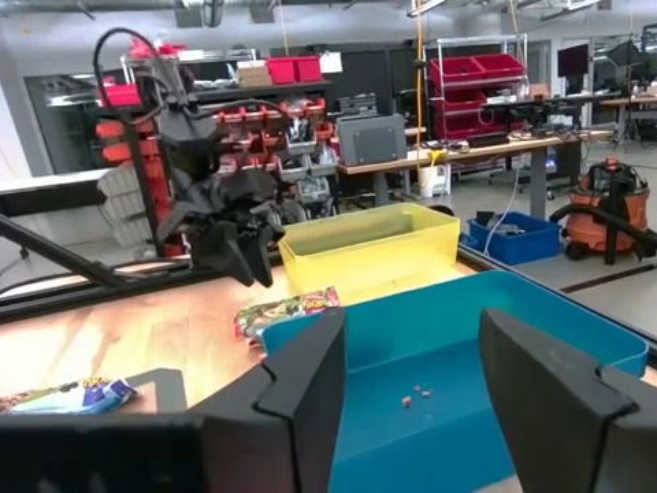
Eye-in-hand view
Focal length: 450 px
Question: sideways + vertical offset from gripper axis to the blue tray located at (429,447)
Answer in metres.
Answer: Right: 0.024 metres, down: 0.150 metres

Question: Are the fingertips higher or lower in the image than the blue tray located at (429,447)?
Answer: Higher

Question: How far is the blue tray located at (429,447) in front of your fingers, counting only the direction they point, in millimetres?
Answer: 112 millimetres

